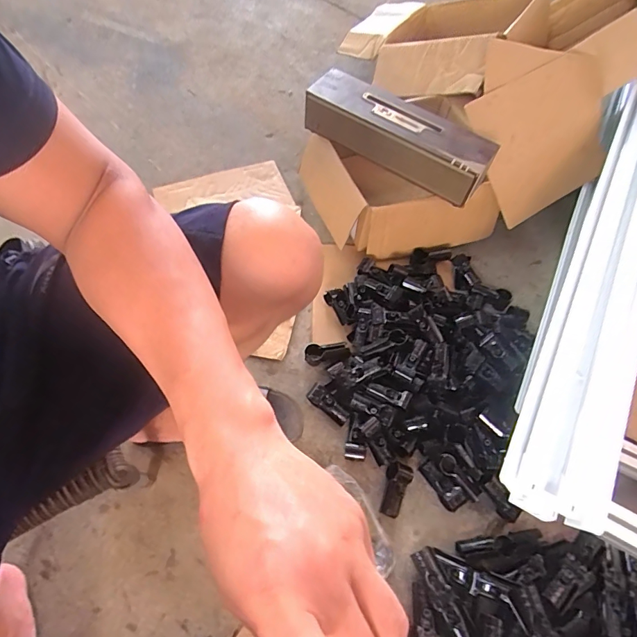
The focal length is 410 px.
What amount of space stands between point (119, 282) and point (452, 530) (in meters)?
0.630

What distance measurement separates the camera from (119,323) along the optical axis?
30.4 cm

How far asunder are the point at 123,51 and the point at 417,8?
94.0 cm

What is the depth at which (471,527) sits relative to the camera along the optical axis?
665 mm

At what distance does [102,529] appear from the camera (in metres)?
0.624

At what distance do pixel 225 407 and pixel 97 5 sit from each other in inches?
76.11

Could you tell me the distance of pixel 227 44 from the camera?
1369mm

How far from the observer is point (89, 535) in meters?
0.620

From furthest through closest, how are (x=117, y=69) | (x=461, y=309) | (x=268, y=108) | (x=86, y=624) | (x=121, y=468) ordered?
(x=117, y=69) > (x=268, y=108) > (x=461, y=309) > (x=86, y=624) > (x=121, y=468)

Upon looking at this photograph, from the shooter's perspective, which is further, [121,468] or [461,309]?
[461,309]

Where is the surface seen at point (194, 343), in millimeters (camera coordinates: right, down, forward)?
(-84, 17, 276)

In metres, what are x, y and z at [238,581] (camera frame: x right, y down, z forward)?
(-0.038, 0.123, 0.192)

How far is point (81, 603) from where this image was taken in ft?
1.898

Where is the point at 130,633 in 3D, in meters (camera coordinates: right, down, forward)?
(-0.260, 0.436, 0.565)

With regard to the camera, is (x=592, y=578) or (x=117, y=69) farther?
(x=117, y=69)

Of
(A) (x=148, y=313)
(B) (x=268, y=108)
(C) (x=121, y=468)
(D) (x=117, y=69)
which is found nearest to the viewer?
(A) (x=148, y=313)

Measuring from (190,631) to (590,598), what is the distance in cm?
58.9

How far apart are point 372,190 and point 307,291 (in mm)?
653

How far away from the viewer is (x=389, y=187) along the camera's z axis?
911 mm

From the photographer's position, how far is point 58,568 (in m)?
0.598

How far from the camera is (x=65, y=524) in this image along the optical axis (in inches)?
24.71

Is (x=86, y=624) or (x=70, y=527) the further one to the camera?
(x=70, y=527)

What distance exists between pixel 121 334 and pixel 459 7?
1358mm
